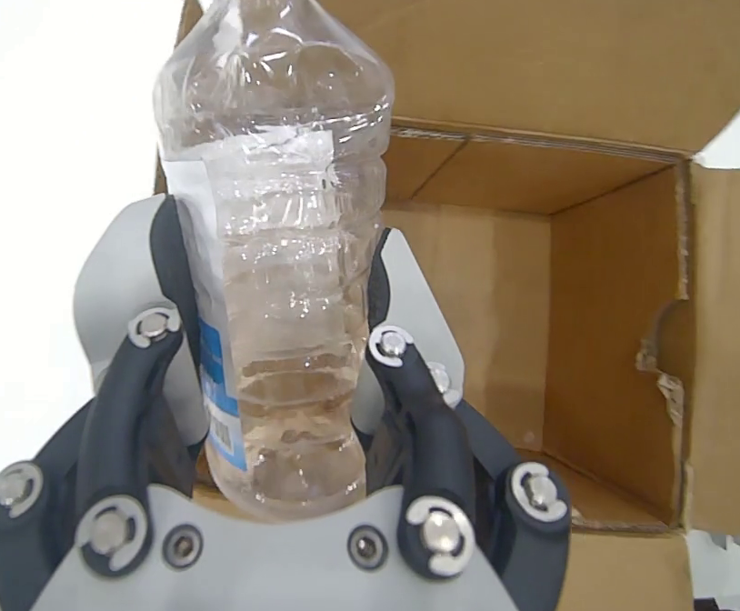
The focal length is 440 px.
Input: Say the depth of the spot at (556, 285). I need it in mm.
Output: About 450 millimeters from the camera.
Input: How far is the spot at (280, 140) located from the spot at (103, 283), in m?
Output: They're about 0.053 meters apart.
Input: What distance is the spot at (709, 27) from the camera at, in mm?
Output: Depth: 232 millimeters.
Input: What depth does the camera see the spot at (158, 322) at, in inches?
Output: I'd say 3.4 inches.
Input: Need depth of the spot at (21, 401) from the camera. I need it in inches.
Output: Depth: 14.6 inches.
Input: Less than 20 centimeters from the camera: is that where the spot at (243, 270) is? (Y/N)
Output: Y
